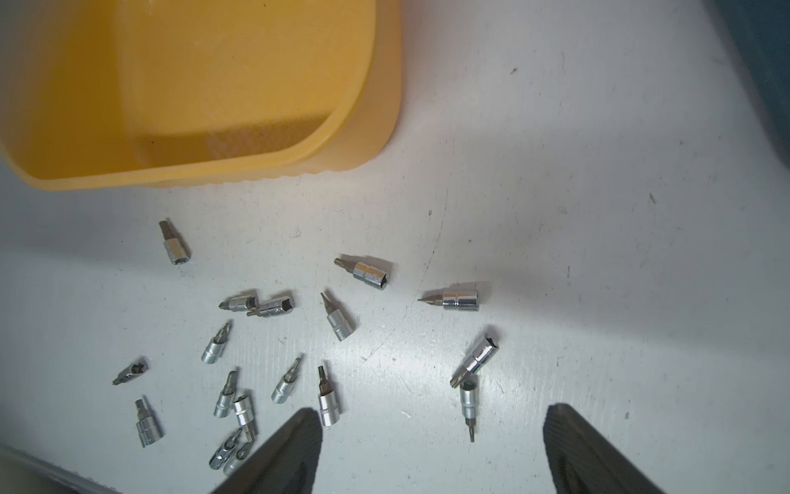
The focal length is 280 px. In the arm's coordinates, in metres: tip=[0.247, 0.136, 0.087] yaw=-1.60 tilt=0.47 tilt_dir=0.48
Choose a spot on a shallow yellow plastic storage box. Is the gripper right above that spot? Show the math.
Shallow yellow plastic storage box: pixel (163, 93)
Going straight down, the gripper lands at: (444, 335)
Gap right in the image ≈ -0.210 m
Gap up in the image ≈ 0.154 m
Image right, in the arm's axes = (cos(yaw), sin(yaw)) = (cos(-1.60), sin(-1.60)) = (-0.029, -1.000)
Image up, in the arm's axes = (-sin(yaw), cos(yaw)) = (1.000, -0.029)
Move = gap right × image right + gap up × image up = -0.210 × (-0.029, -1.000) + 0.154 × (1.000, -0.029) = (0.160, 0.206) m
New position = tip + move = (0.247, 0.136) + (0.160, 0.206) = (0.407, 0.342) m
Distance to move = √(0.160² + 0.206²) = 0.261 m
Lined up (within 0.02 m)? 0.261 ≥ 0.02, so no
